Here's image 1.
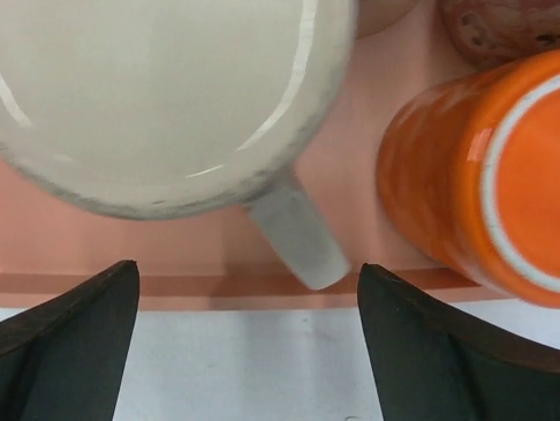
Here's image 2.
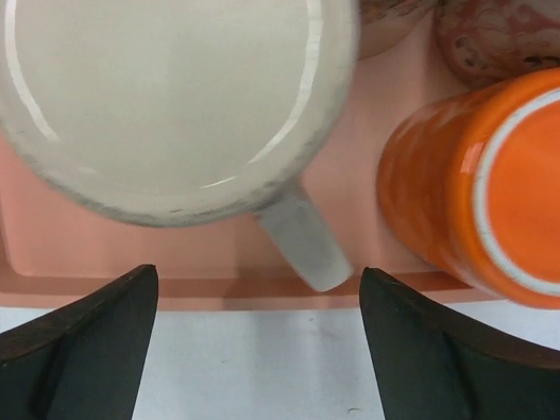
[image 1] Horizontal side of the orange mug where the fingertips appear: left
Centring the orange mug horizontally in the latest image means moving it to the left.
